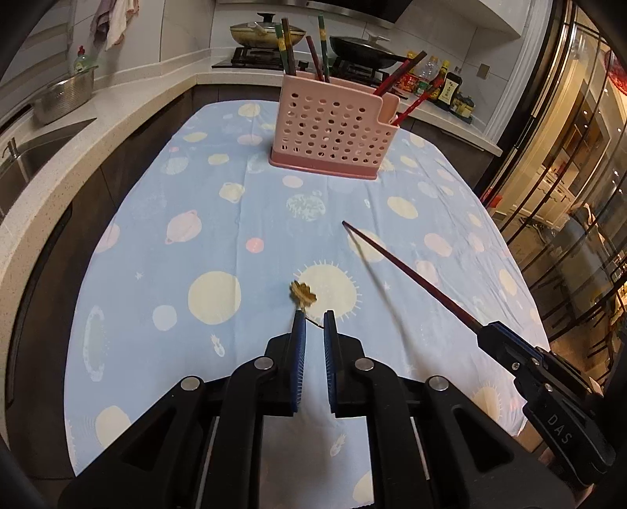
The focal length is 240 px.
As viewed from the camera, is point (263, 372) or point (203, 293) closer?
point (263, 372)

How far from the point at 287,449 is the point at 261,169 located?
0.34 metres

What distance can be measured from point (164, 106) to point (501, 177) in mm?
1366

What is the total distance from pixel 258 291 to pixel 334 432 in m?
0.14

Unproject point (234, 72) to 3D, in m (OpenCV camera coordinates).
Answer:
(-0.253, -0.580, 0.577)

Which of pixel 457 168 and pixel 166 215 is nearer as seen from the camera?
pixel 166 215

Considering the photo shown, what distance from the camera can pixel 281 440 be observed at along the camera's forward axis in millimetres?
142

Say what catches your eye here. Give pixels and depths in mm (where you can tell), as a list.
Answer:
- metal bowl (65,98)
- small gold spoon (302,294): 222 mm
- stove (361,72): 824 mm
- pink perforated utensil holder (333,132): 315 mm
- light blue planet-print cloth (220,219): 262 mm

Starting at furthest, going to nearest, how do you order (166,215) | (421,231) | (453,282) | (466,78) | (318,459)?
(466,78), (421,231), (453,282), (166,215), (318,459)

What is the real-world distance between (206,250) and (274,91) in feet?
2.19

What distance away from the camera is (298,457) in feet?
0.44

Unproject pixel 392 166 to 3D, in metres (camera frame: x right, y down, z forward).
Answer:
(0.157, -0.175, 0.443)

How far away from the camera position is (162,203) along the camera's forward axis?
258 mm

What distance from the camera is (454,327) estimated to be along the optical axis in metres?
0.24

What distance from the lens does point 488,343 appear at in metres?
0.12

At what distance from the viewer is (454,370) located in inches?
8.05

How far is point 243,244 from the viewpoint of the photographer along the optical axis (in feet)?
0.81

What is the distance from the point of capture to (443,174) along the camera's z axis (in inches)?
19.79
